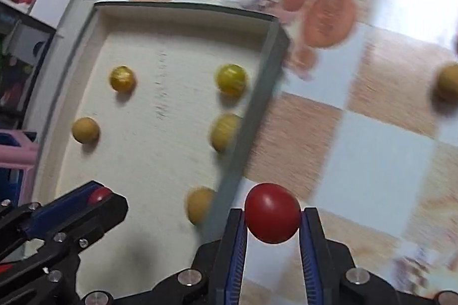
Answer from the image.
open gripper how much for the red cherry tomato located at (271, 207)?
=> 2.1 cm
Which one's nearer, the yellow-green fruit located at (224, 130) or the red cherry tomato located at (271, 207)?
[A] the red cherry tomato [B] the yellow-green fruit
=> A
